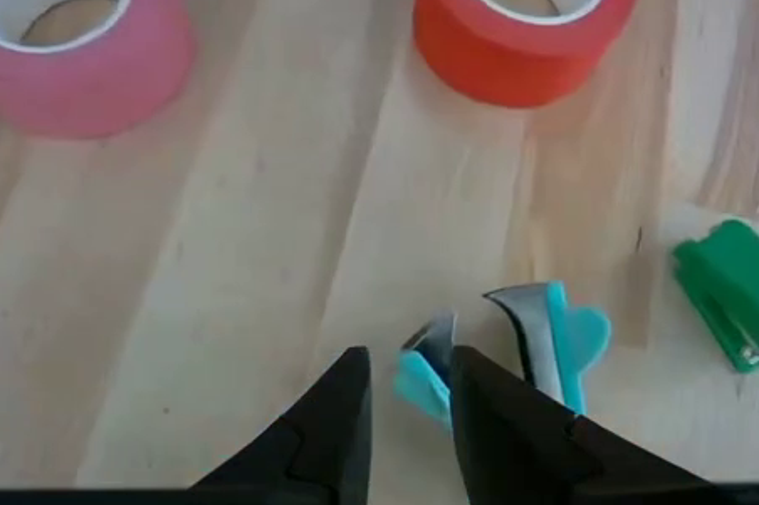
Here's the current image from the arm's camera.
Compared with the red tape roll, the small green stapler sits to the right in the photo.
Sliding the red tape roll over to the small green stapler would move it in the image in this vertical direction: down.
